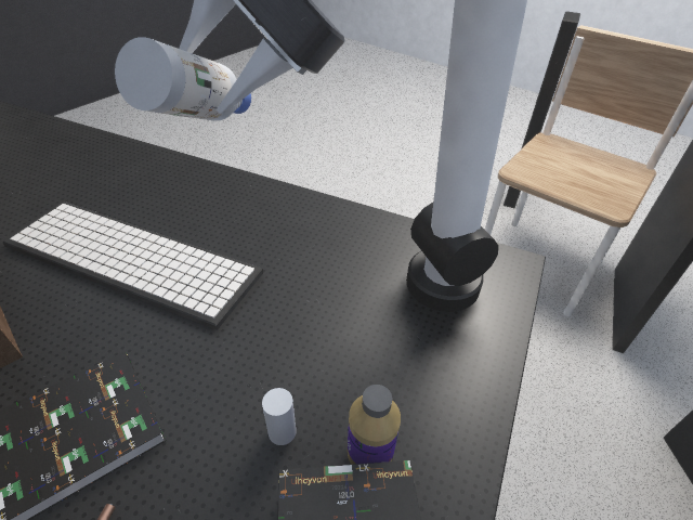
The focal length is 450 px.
Which sits in front relative to the camera, the cylinder near [279, 416] or the bottle near [173, 81]? The bottle.
Report the depth value at the keyboard near [139, 262]. 73.9 cm.
Where along the depth axis is the spot at [148, 109], counting from the camera? 33.6 cm.
Which is nearer to the camera, would you say: the spot at [526, 317] or the spot at [430, 460]? The spot at [430, 460].
